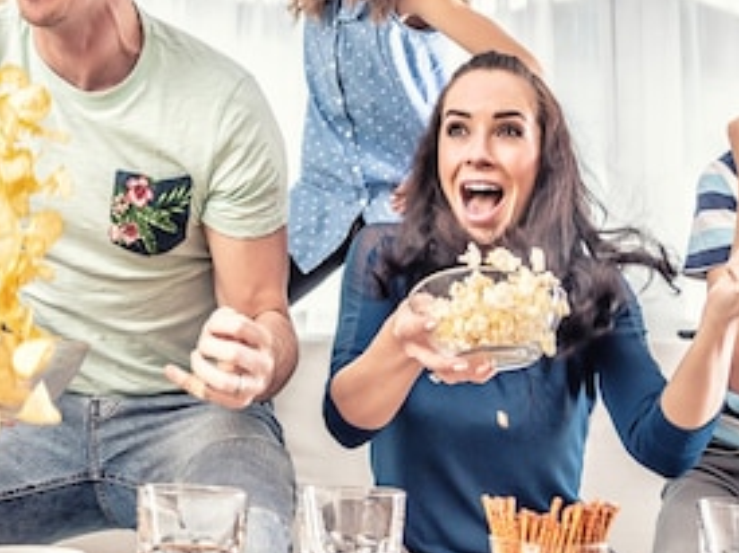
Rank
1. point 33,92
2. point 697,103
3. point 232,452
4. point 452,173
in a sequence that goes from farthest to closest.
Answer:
point 697,103 → point 452,173 → point 232,452 → point 33,92

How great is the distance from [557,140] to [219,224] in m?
0.70

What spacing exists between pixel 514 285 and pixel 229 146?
48cm

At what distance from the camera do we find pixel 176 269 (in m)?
2.05

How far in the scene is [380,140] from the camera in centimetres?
248

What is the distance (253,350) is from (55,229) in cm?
38

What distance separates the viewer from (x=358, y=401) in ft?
6.47

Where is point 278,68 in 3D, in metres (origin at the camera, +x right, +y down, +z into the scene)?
(-0.19, -0.43, 2.78)

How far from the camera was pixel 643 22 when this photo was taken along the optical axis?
269cm

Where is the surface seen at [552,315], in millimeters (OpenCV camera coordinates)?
(259, 55, 1955)

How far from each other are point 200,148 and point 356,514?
3.50 feet

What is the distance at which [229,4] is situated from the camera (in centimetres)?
282

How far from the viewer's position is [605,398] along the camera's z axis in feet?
6.88

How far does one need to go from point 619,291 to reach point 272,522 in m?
0.78

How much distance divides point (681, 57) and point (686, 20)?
0.27ft

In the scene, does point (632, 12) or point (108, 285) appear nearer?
point (108, 285)

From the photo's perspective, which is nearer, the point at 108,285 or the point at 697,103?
the point at 108,285

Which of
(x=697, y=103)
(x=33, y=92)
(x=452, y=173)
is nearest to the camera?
(x=33, y=92)

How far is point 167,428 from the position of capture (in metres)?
1.88

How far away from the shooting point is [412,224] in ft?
7.37

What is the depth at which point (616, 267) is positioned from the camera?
7.68 feet

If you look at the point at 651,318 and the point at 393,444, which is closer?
the point at 393,444

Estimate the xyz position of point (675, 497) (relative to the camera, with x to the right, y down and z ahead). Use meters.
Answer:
(0.43, 0.31, 1.96)
